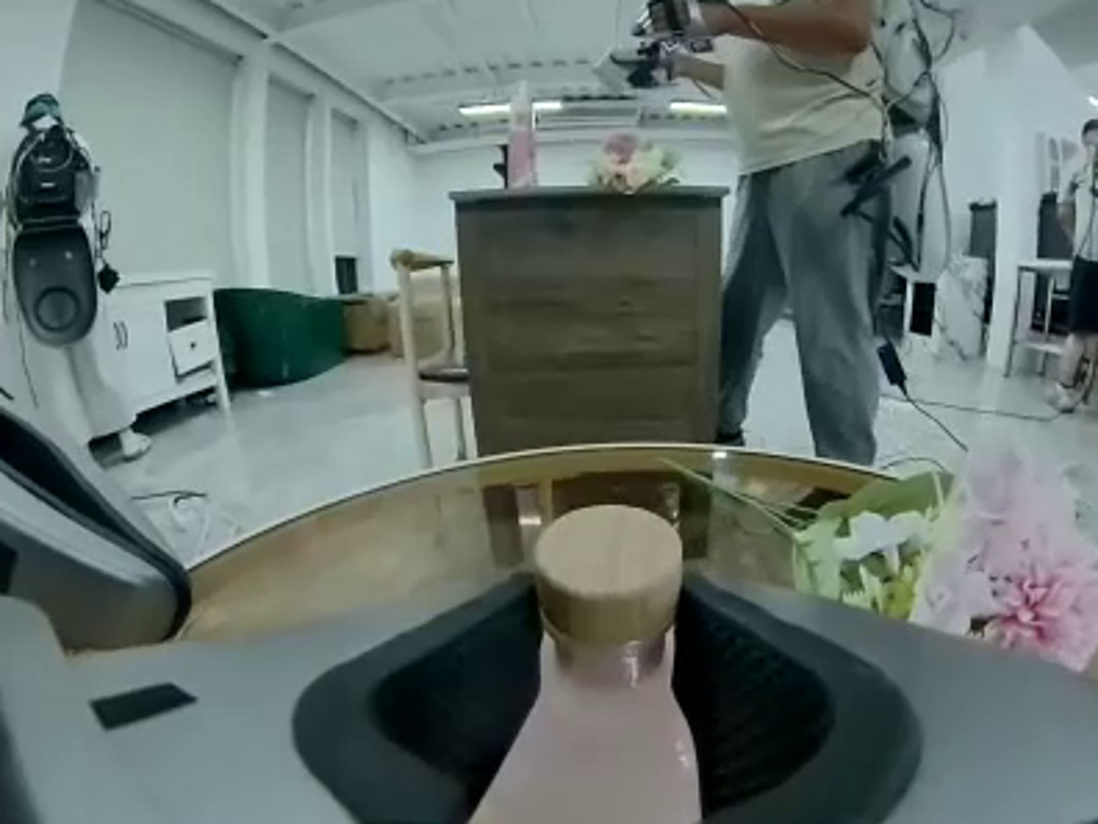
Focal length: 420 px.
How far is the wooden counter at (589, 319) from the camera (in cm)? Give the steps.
Real size ≈ 45.2 cm
Edges: (463, 325), (718, 313)
Size in the image = sqrt((718 - 463)^2 + (325 - 313)^2) = 255 px
Depth = focal length * real size / size in the image = 420 * 45.2 / 255 = 74.4 cm
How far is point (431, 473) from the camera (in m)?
0.335
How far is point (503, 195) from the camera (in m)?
0.657
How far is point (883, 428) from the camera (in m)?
1.511
